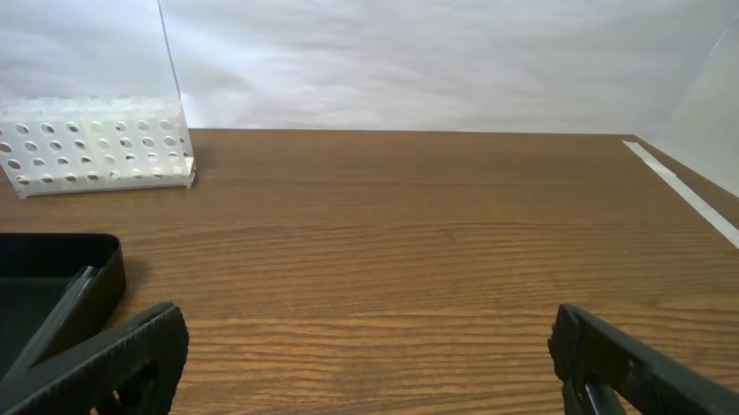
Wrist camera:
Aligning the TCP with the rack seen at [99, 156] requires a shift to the left.
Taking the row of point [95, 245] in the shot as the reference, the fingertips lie below it.
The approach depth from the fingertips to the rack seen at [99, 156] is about 281 millimetres.
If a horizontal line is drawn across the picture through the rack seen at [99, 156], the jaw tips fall below it.
